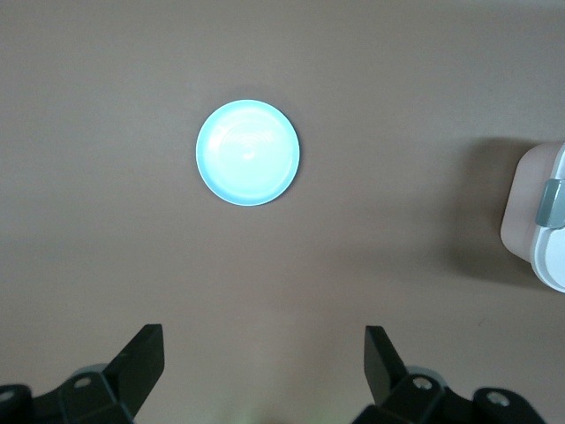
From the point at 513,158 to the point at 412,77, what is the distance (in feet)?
0.75

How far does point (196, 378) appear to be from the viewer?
2.305 ft

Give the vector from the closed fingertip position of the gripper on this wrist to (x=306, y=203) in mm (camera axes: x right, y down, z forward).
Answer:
(50, -85, 467)

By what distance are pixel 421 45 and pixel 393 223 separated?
0.31 meters

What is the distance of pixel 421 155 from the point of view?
605 mm

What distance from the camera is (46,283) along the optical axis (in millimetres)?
691

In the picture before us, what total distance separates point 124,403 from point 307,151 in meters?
0.54

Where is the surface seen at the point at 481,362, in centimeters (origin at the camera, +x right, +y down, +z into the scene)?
(38.1, 28.5, 65.8)

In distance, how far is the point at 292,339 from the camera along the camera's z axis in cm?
67.5

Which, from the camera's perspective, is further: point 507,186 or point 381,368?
point 507,186

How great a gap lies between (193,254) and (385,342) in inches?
22.44

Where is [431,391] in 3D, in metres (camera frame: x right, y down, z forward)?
(0.043, 0.052, 0.101)

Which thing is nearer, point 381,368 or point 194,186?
point 381,368

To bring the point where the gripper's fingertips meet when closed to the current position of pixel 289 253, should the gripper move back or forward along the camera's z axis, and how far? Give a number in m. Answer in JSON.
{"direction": "forward", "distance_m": 0.484}

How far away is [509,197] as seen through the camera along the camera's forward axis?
1.923ft

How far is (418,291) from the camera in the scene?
64.4cm

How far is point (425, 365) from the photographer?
66.6 cm

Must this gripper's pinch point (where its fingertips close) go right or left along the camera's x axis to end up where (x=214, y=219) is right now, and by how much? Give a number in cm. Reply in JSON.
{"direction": "left", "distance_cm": 12.3}

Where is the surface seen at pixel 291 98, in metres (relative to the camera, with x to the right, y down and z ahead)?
(0.011, -0.207, 0.604)

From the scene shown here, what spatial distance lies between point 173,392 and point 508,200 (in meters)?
0.75

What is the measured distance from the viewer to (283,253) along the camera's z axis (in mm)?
649

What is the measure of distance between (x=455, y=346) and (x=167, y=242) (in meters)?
0.59

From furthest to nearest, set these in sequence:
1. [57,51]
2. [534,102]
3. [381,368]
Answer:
1. [57,51]
2. [534,102]
3. [381,368]

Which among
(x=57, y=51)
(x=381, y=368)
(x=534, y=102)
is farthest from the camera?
(x=57, y=51)

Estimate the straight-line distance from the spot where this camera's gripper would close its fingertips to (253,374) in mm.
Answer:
591

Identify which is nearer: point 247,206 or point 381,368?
point 381,368

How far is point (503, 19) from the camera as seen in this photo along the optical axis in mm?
563
